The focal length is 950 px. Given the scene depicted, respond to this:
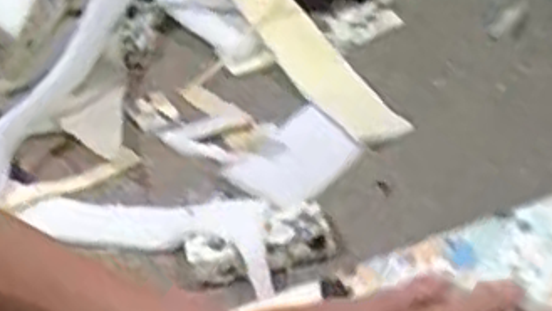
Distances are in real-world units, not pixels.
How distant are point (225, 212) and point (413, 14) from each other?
31.6cm

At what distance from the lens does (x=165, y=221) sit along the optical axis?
2.284ft

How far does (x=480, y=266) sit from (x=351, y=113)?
314 mm

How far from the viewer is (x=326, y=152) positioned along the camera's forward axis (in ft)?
2.52

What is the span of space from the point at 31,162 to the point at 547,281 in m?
0.47

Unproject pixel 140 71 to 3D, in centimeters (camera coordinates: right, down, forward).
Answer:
(-12.6, -7.7, 88.6)

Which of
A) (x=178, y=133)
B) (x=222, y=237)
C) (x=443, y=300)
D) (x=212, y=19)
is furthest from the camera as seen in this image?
(x=212, y=19)

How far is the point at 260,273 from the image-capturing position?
642 millimetres

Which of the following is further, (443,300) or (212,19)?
(212,19)

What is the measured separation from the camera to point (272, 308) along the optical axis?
455 mm

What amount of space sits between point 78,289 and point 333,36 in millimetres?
502

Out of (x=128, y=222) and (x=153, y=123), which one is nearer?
(x=128, y=222)

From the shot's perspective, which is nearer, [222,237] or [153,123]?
[222,237]

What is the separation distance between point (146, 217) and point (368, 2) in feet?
1.15

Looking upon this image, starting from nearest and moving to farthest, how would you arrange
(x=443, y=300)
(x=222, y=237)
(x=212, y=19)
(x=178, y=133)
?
(x=443, y=300) → (x=222, y=237) → (x=178, y=133) → (x=212, y=19)

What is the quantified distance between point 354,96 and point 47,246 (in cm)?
43.2

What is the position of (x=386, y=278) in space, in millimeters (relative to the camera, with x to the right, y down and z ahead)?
(57, 63, 491)

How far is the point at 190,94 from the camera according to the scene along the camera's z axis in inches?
31.90

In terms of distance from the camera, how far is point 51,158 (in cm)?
78.8

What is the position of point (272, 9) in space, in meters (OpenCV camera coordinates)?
(-0.003, -0.129, 0.854)

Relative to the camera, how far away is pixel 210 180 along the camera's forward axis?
2.436 ft

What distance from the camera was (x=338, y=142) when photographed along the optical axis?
30.17 inches

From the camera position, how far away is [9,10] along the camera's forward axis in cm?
74.0
